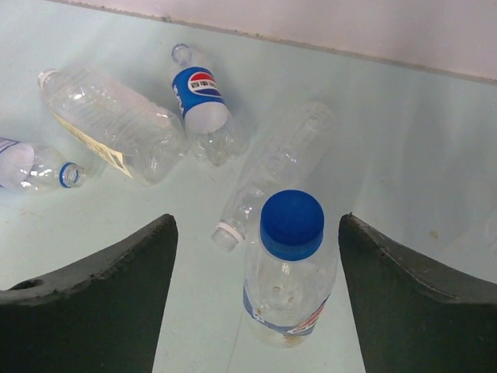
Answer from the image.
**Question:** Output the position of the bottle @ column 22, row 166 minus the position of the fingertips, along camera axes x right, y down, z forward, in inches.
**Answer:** (-10.9, -1.4, 10.0)

